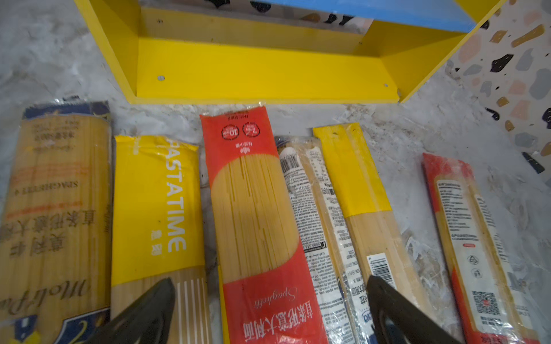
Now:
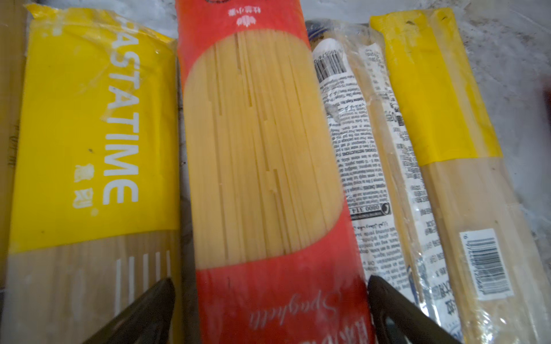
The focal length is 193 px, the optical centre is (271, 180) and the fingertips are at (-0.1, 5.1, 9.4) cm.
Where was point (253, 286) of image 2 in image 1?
[253, 288]
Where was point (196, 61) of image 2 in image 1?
[219, 172]
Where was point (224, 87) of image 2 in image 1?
[235, 186]
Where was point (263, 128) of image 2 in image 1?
[256, 207]
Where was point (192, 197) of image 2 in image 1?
[219, 245]
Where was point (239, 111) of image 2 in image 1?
[244, 199]
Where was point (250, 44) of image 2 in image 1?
[248, 162]
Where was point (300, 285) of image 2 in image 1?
[277, 285]
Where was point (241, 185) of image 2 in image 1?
[246, 238]
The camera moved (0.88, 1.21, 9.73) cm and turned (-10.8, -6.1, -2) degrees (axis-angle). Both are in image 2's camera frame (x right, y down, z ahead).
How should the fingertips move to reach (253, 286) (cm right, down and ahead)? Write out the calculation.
In image 1: (253, 288)
Lens distortion: small, but non-square pixels can throw off triangulation
Depth by eye ≈ 7.7 cm
Right of the camera ≈ -0.7 cm
Down from the camera ≈ 3.9 cm
From the fingertips = (right, down, depth) - fingertips = (-0.7, 3.9, 7.7) - (-0.1, 5.1, 9.4) = (-0.6, -1.2, -1.7) cm
Between the fingers? maybe
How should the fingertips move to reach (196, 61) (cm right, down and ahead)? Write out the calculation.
In image 1: (219, 172)
Lens distortion: small, but non-square pixels can throw off triangulation
Depth by eye ≈ 10.6 cm
Right of the camera ≈ -4.2 cm
Down from the camera ≈ -6.2 cm
From the fingertips = (right, down, depth) - fingertips = (-4.2, -6.2, 10.6) - (-0.1, 5.1, 9.4) = (-4.1, -11.3, 1.2) cm
Between the fingers? no
